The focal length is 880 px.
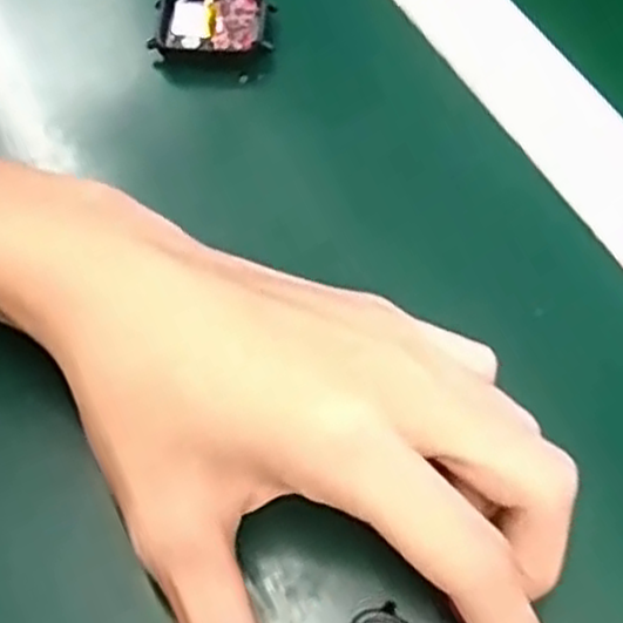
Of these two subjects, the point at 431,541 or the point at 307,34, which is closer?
the point at 431,541

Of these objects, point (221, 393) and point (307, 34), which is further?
point (307, 34)

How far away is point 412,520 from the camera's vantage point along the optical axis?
0.217m

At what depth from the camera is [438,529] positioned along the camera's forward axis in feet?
0.713

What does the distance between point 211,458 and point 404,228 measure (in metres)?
0.567

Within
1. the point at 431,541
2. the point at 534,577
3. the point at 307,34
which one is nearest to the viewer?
the point at 431,541

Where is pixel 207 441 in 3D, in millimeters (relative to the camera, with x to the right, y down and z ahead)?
(-27, 33, 229)

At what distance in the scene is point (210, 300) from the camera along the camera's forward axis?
24.2cm

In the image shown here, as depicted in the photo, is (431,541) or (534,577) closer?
(431,541)

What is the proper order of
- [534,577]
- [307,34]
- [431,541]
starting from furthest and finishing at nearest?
[307,34] → [534,577] → [431,541]

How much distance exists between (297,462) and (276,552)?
0.185 ft

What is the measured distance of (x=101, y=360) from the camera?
0.789ft

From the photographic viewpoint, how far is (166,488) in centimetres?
23.1

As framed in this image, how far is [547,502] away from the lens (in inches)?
9.20

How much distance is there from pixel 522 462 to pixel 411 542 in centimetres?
3.8

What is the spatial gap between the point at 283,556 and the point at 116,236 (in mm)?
106

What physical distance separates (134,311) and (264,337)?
0.126 ft

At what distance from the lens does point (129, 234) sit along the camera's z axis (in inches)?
9.99

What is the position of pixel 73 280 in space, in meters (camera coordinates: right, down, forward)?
(-0.067, -0.009, 0.247)

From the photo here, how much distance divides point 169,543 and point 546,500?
98 millimetres

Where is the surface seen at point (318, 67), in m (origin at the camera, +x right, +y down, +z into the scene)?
(0.006, -0.202, 0.721)

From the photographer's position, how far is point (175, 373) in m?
0.235

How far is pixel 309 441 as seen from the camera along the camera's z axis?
0.220 meters
